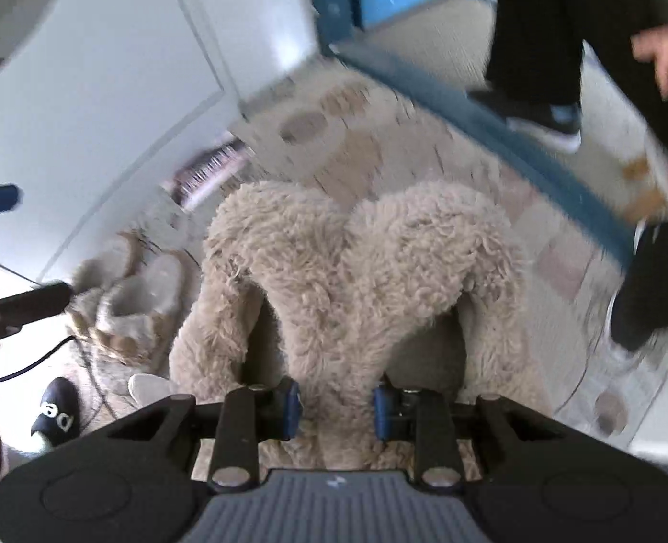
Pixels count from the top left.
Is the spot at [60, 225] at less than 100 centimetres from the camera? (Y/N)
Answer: Y
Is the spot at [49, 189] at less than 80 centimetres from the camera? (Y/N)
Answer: Y
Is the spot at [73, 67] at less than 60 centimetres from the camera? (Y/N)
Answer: Y
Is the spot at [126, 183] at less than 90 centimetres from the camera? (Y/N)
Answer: Y
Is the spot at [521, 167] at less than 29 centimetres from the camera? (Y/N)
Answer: N
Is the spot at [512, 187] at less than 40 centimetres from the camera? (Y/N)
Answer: N
